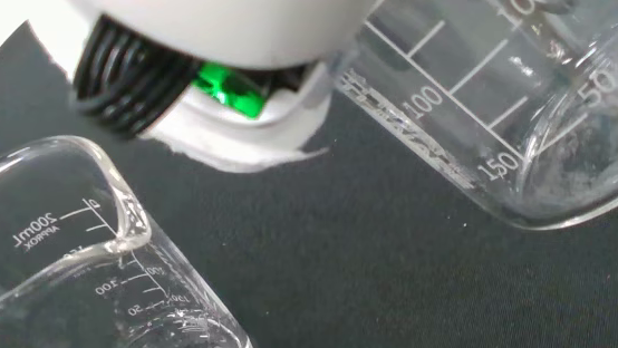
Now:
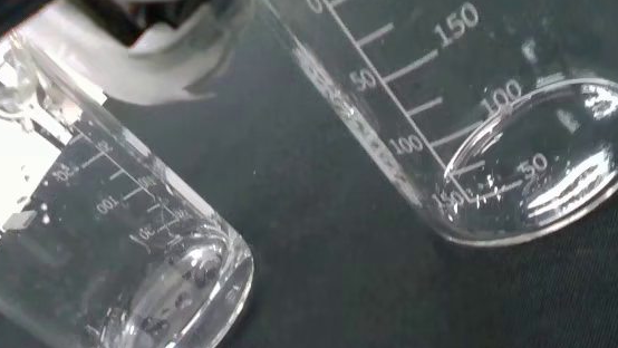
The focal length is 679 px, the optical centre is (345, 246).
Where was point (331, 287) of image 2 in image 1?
out of view
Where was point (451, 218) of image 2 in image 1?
moved
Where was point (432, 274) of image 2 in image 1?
out of view
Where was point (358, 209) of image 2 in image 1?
[359, 318]
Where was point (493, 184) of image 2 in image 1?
moved
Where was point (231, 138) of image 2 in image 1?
[182, 192]
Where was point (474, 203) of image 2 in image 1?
moved
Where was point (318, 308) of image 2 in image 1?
out of view
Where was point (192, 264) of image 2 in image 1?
out of view
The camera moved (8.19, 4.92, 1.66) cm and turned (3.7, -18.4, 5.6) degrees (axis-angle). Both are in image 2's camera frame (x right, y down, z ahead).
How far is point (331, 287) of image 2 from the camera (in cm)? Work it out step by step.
In image 1: out of view, so can't triangulate
Depth by eye ≈ 19.5 cm
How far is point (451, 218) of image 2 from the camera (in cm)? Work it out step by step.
In image 1: it moved, so can't triangulate
Depth by eye ≈ 16.6 cm
